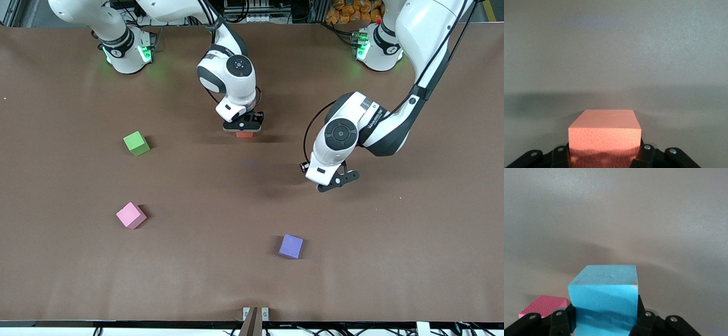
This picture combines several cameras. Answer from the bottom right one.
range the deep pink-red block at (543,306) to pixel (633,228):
8.8 inches.
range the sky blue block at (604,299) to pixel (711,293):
9.0 inches.
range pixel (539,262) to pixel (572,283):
7.5 inches.
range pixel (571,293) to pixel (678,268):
7.6 inches.
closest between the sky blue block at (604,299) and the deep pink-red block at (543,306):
The sky blue block.
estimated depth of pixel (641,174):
8.2 inches.
